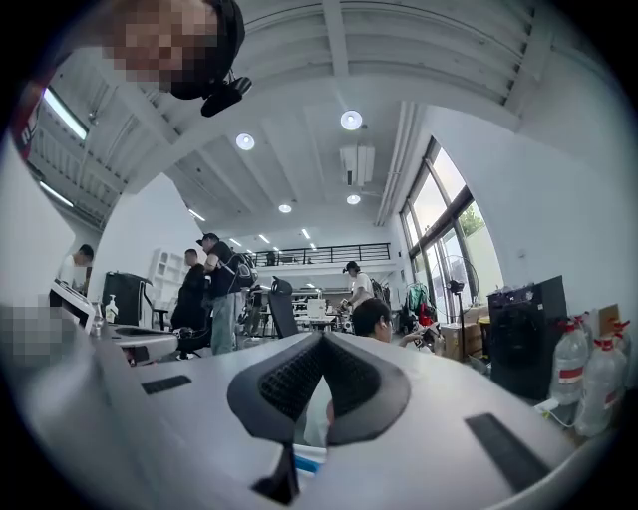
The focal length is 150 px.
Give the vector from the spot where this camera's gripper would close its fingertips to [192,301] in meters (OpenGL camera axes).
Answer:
(-1.634, -0.523, -1.399)

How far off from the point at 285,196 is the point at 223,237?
14.306 feet

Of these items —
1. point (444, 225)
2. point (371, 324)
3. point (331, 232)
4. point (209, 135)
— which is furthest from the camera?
point (331, 232)

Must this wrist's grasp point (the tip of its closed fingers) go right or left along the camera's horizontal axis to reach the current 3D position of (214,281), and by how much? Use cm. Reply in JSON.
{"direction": "left", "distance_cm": 112.3}

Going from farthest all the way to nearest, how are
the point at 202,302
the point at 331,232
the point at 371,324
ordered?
the point at 331,232, the point at 202,302, the point at 371,324

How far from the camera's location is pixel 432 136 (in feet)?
9.205

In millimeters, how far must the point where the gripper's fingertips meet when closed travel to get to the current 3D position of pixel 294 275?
6828

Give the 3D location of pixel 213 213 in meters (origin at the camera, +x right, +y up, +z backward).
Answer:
(-6.260, 2.434, -7.365)

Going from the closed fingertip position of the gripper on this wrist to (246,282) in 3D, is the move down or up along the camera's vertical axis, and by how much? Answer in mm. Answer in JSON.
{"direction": "down", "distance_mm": 245}

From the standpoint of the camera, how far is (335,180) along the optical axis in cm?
603.3

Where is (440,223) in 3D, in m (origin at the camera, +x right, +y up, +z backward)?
(2.916, 0.802, -3.126)

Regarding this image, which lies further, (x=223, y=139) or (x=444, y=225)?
(x=223, y=139)

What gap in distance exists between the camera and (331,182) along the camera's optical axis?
6149 millimetres

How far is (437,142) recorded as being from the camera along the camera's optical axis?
2760 millimetres

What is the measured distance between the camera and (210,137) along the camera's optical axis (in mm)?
3727

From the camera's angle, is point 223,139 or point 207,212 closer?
point 223,139

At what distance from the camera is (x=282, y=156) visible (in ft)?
16.374

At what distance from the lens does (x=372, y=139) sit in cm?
411.7

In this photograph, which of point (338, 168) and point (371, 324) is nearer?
point (371, 324)

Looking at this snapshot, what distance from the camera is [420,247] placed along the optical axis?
4.284 m

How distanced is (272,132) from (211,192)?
13.819ft

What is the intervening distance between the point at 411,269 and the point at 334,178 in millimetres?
4779

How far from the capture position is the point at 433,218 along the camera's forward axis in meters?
3.638

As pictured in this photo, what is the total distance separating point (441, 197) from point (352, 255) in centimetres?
428.1

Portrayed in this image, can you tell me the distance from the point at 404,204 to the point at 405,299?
3738 millimetres

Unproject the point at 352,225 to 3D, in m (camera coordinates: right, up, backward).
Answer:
(1.453, 1.477, -7.151)

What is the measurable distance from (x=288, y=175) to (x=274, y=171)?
2.023ft
